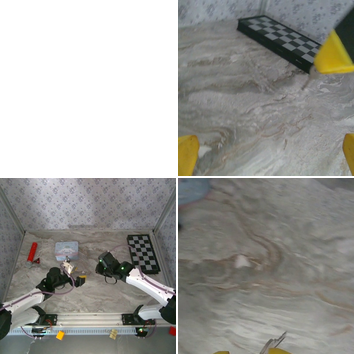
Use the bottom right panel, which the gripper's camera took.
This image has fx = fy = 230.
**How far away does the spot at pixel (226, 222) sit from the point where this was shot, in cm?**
32.0cm.

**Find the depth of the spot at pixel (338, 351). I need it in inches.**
9.8in.

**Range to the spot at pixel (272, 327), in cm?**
28.1cm.

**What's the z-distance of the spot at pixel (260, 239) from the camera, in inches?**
11.7in.

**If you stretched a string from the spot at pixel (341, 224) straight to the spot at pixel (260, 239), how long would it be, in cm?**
9.9cm.

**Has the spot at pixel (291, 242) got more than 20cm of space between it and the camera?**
Yes.

